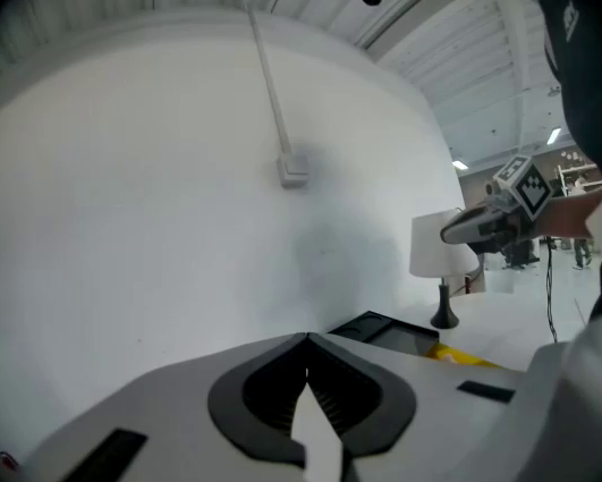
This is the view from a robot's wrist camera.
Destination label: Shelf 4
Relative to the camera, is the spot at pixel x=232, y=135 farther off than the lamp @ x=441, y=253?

Yes

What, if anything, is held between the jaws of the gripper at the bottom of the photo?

Nothing clearly visible

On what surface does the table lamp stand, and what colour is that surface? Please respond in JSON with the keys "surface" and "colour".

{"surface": "table", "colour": "white"}

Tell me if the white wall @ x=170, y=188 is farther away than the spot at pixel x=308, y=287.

No

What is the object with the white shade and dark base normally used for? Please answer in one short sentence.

It is normally used to provide light in a room.

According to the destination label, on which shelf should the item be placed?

Shelf 4

